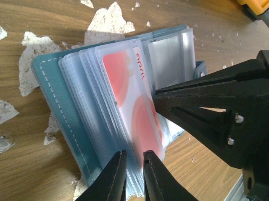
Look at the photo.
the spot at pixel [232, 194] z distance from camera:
28.9 centimeters
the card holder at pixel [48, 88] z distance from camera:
8.5 centimeters
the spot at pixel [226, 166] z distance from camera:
27.2 centimeters
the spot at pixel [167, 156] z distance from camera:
16.5 centimeters
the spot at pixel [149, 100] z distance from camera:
12.5 centimeters
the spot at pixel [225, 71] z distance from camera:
12.0 centimeters
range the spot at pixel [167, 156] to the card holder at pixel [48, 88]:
12.8 centimeters
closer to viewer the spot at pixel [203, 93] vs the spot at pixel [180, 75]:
The spot at pixel [203, 93]
